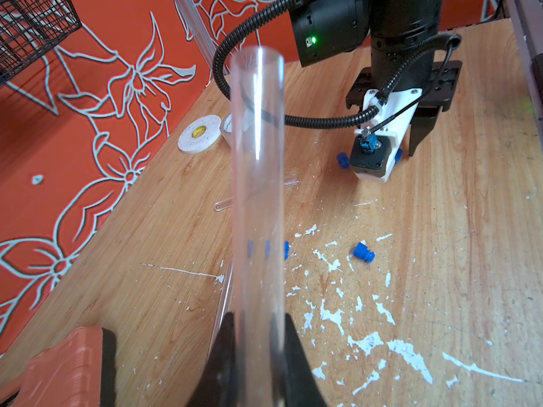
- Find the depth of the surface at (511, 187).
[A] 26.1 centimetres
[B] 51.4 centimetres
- [A] 26.1 centimetres
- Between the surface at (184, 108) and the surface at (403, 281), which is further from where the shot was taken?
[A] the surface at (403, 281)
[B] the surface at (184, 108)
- [B] the surface at (184, 108)
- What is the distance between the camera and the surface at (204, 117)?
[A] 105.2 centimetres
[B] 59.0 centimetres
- [B] 59.0 centimetres
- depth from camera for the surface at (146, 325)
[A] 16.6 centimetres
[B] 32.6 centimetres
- [B] 32.6 centimetres
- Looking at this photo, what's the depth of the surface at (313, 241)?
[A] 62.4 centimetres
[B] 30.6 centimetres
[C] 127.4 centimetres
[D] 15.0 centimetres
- [B] 30.6 centimetres
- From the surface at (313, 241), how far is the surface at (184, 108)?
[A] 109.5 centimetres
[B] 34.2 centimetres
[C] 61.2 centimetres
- [C] 61.2 centimetres
